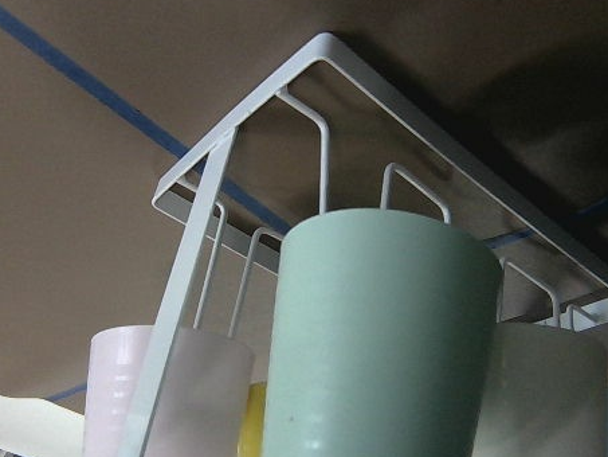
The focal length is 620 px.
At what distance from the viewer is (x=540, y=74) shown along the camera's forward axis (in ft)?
0.773

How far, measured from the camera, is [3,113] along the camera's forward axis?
0.961 ft

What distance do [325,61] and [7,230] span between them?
0.242m

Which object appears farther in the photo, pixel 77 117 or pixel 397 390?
pixel 77 117

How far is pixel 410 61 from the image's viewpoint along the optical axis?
0.239 meters

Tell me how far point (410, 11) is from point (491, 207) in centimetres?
11.4

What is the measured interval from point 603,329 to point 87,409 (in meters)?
0.293

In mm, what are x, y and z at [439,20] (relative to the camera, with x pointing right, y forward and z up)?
(48, 224, 74)

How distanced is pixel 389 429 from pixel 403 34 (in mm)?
143

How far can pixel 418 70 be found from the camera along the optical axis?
242mm

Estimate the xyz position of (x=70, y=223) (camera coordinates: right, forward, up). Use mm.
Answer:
(-133, 358, 3)

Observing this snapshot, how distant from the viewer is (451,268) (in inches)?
6.97

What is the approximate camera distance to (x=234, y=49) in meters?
0.247

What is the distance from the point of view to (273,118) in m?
0.273

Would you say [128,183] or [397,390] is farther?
[128,183]

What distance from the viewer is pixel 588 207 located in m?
0.288

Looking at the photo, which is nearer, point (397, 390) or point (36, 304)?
point (397, 390)

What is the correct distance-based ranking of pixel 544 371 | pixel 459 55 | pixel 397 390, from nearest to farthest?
pixel 397 390 < pixel 544 371 < pixel 459 55

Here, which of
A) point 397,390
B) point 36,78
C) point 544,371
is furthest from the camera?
point 36,78

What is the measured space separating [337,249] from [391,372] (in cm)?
3.9

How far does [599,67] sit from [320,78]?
0.104 m

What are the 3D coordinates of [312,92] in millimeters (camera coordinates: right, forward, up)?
(3, 258, 56)

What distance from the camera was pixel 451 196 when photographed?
0.297m
